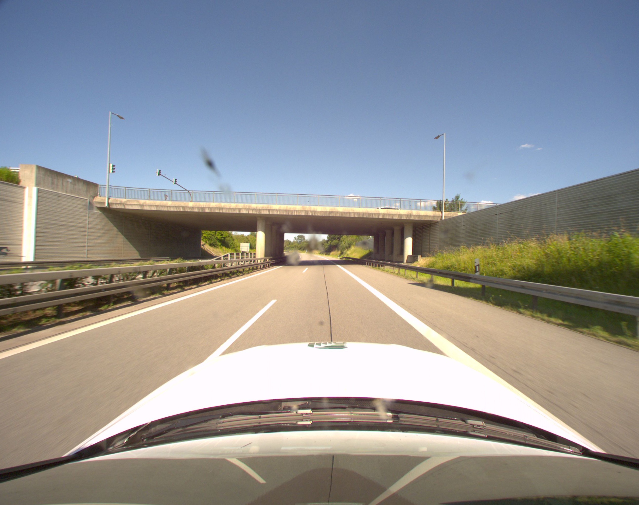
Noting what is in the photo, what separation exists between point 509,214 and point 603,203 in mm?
5164

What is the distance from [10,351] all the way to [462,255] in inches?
809

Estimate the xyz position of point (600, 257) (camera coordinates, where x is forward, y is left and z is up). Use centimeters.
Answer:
(870, -1006, -23)

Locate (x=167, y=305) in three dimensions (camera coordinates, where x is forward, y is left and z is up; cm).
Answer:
(752, 492, -169)

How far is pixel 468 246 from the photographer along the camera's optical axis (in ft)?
64.4

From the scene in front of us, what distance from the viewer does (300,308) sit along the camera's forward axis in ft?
22.3

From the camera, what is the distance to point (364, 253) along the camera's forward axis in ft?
175

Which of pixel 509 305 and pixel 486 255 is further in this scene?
pixel 486 255

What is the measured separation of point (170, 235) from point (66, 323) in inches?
1304

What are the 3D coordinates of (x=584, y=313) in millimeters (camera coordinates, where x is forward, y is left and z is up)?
(6636, -7229, -1696)

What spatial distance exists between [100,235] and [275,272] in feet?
60.5

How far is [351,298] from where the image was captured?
804cm

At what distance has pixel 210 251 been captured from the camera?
51842 mm

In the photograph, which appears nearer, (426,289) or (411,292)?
(411,292)

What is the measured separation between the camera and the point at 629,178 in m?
9.58

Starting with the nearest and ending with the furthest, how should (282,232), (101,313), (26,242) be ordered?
(101,313) < (26,242) < (282,232)

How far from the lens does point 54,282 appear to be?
6028mm

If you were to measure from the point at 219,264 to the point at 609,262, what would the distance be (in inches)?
704

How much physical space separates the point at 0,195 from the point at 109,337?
22435 millimetres

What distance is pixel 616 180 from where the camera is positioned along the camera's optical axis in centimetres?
998

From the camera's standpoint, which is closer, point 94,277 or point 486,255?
point 94,277

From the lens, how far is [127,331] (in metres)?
4.96

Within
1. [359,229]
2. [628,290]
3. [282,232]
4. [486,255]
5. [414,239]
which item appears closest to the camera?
[628,290]
